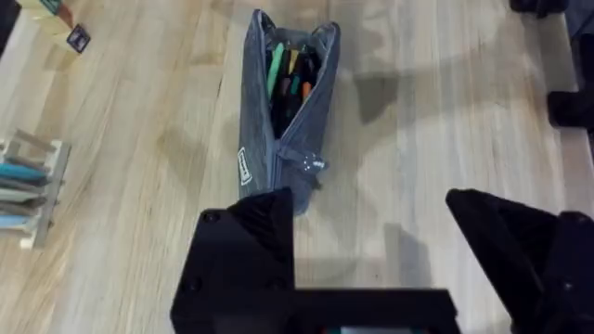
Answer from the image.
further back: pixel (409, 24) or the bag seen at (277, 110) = pixel (409, 24)
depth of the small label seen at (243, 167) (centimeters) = 35.7
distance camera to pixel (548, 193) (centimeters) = 37.8
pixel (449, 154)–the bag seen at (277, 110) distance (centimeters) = 20.8
